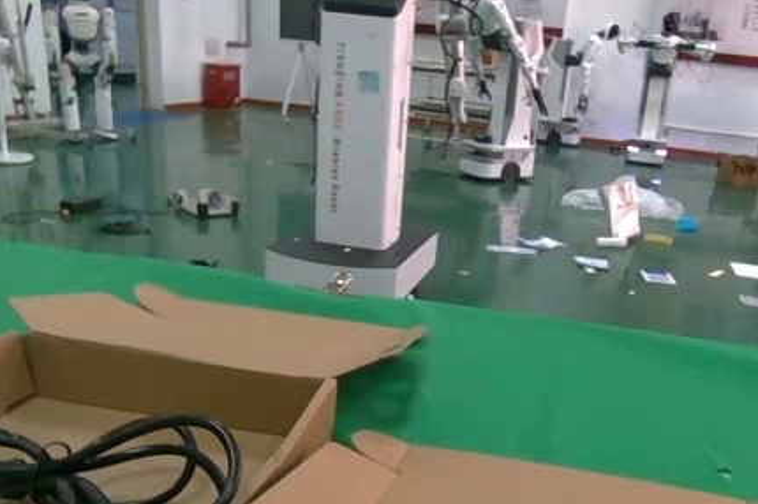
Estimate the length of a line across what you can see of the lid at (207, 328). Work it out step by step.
Real span ≈ 30.8 cm
Edge pixels: (15, 299), (388, 356)
Apparent span = sqrt((388 - 15)^2 + (356 - 299)^2) = 377 px
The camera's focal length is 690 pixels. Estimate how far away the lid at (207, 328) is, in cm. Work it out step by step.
Distance from the camera = focal length * real span / apparent span = 690 * 30.8 / 377 = 56.4 cm
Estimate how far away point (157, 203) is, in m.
4.068
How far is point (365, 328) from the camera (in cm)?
69.3
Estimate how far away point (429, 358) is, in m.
0.654
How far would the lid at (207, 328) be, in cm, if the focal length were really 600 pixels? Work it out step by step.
Distance from the camera = focal length * real span / apparent span = 600 * 30.8 / 377 = 49.0 cm
